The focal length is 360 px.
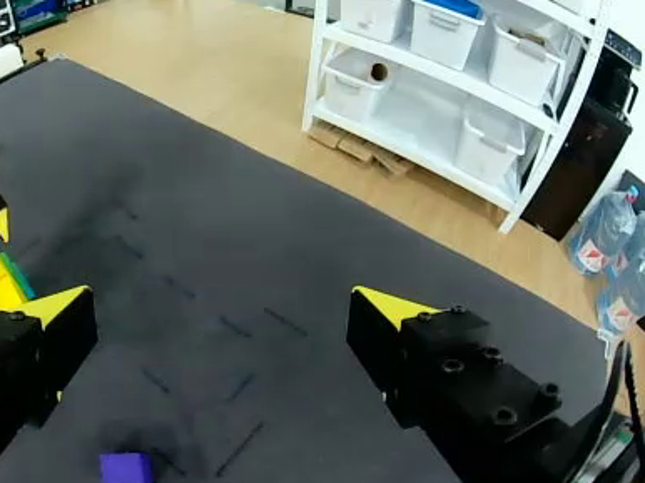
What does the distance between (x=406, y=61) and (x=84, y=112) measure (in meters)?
1.137

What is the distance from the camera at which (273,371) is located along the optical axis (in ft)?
0.945

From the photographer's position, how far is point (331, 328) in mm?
324

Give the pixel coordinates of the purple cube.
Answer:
[124, 472]

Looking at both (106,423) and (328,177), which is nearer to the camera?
(106,423)

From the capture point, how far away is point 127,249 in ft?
1.074

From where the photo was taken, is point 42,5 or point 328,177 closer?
point 328,177

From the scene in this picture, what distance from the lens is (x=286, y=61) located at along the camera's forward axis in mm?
2154

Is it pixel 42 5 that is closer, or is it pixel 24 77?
pixel 24 77

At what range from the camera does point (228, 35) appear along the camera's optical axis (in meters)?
2.329

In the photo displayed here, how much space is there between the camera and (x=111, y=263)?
1.030 ft

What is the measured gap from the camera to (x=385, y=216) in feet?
1.379

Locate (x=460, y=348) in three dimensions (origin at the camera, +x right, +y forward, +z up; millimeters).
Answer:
(35, 81, -27)

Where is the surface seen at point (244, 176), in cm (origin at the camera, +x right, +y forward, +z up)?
(-9.5, 42.3, 8.0)

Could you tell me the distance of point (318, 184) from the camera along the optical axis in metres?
0.433

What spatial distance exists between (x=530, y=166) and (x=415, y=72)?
765mm

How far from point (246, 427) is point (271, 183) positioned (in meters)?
0.280

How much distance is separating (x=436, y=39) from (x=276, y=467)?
1324 millimetres
